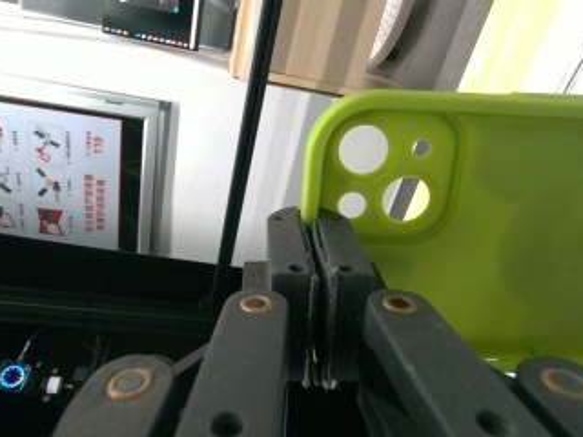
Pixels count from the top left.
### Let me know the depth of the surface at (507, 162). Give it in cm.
9.7 centimeters

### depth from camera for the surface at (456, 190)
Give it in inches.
3.9 inches

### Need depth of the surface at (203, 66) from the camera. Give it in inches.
48.9 inches

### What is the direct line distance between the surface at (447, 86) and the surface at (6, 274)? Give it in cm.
155.1 centimeters

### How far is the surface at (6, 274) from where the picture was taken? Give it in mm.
1086 millimeters

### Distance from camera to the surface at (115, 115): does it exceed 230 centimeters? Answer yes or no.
no

